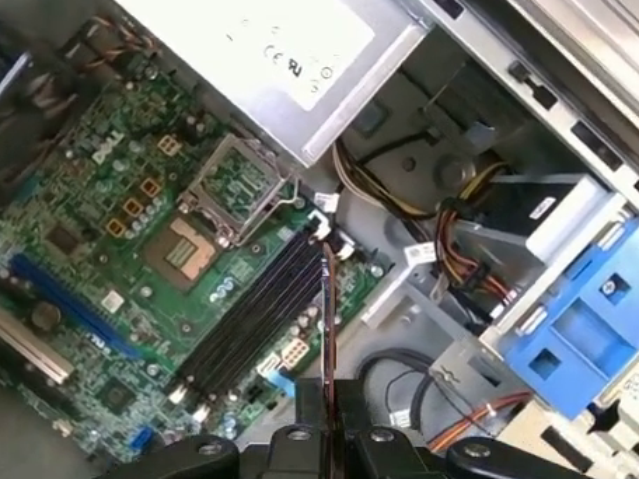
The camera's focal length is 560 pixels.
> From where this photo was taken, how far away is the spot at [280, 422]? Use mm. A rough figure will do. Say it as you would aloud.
four hundred nine millimetres
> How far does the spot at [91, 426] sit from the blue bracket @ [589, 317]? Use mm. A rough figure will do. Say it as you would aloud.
three hundred thirty-three millimetres
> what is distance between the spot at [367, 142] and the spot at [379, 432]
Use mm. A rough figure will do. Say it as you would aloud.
two hundred eighty-seven millimetres
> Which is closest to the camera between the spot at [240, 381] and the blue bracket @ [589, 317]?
the blue bracket @ [589, 317]
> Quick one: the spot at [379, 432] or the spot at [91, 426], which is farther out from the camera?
the spot at [91, 426]
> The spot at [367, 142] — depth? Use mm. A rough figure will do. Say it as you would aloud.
three hundred eighty-eight millimetres
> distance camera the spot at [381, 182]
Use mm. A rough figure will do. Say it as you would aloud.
three hundred ninety-one millimetres
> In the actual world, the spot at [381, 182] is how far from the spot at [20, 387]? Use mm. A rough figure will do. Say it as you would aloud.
two hundred ninety-six millimetres
